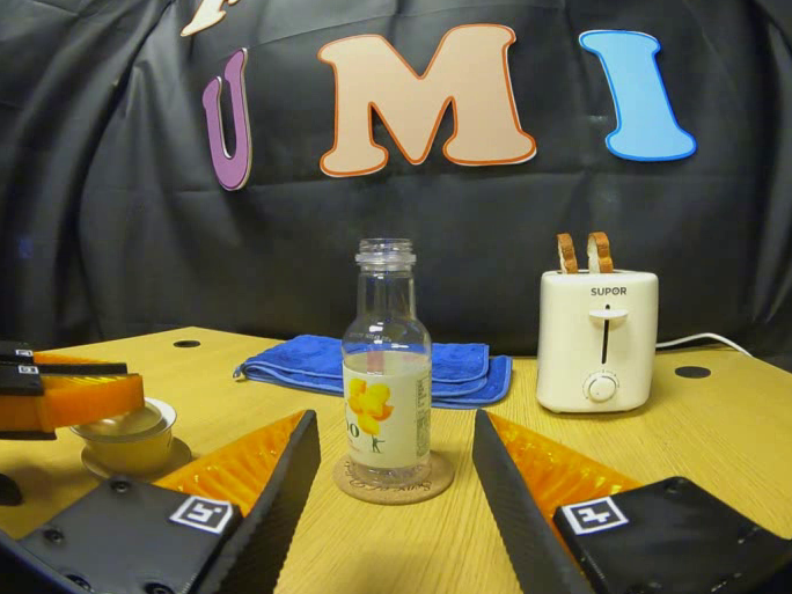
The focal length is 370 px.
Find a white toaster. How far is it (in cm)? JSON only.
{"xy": [596, 305], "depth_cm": 32.7}
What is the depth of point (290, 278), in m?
0.733
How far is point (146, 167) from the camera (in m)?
0.861
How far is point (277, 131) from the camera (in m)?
0.712
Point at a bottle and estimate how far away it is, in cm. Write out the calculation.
Location: (386, 339)
Endpoints: (343, 364), (430, 361)
Span in the image = √((430 - 343)² + (364 - 361)²) = 87 px
True span ≈ 5.5 cm
Distance = focal length · true span / span in the image = 370 · 5.5 / 87 = 23.4 cm
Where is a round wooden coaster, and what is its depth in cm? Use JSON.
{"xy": [427, 488], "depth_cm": 22.6}
